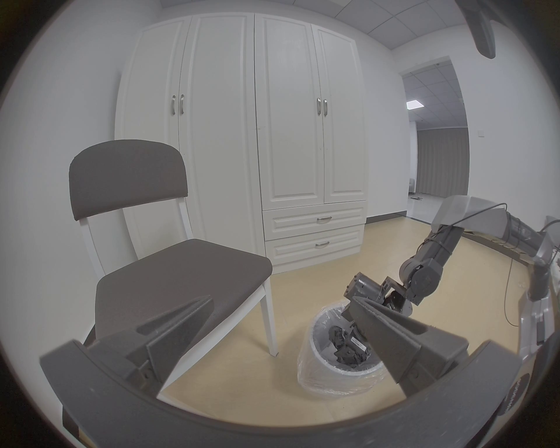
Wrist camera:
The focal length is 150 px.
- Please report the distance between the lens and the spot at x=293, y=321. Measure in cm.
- about 63.2 centimetres
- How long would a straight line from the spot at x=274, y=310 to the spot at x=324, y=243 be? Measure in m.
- about 0.558 metres
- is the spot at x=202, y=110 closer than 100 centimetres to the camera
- yes
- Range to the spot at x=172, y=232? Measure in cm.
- about 71.7 centimetres
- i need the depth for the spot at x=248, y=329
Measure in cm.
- about 59.4 centimetres
